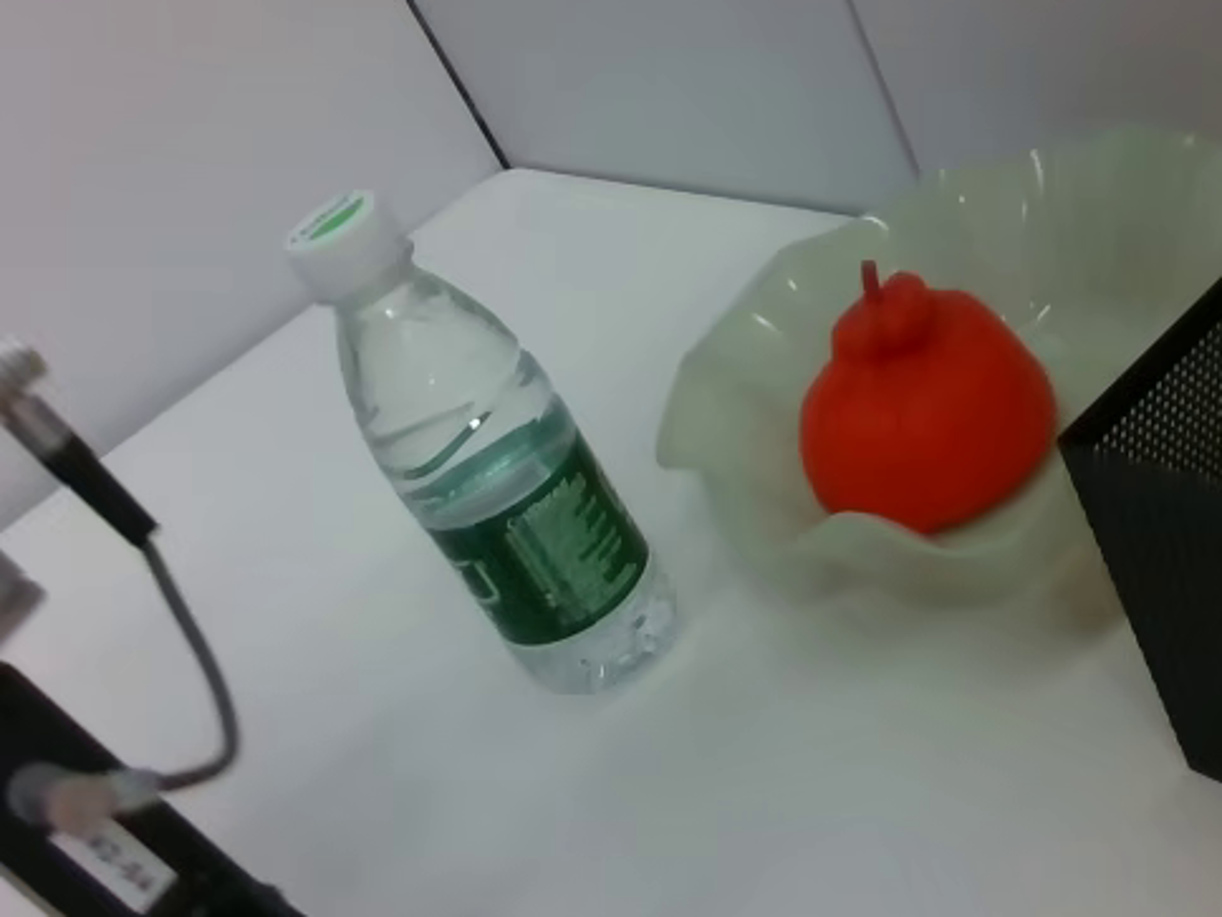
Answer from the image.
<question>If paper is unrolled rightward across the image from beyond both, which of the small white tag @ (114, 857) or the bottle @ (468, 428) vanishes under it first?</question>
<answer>the small white tag</answer>
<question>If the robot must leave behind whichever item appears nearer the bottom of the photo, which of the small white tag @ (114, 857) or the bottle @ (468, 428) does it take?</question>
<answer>the bottle</answer>
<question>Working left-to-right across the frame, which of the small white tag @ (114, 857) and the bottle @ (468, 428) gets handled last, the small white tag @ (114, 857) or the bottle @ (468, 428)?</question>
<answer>the bottle</answer>
